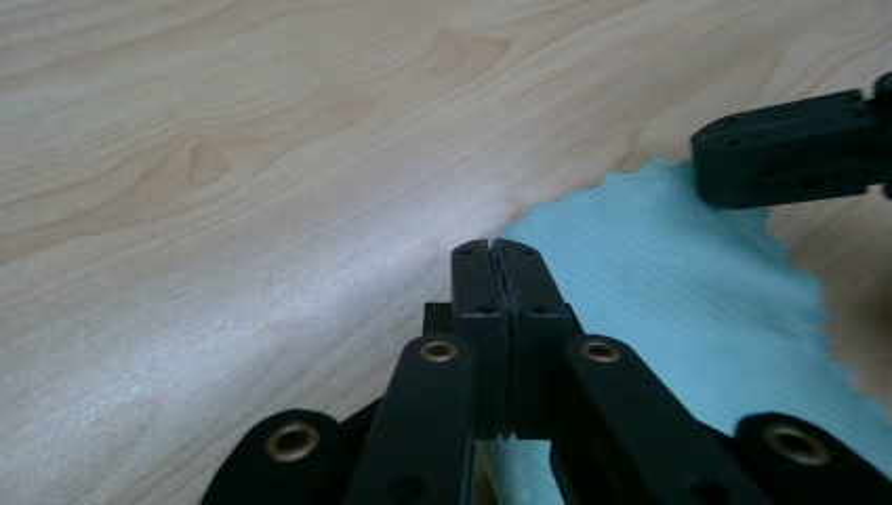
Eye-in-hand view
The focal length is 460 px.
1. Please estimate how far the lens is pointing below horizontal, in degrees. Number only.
62
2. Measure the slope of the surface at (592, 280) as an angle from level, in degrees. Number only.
2
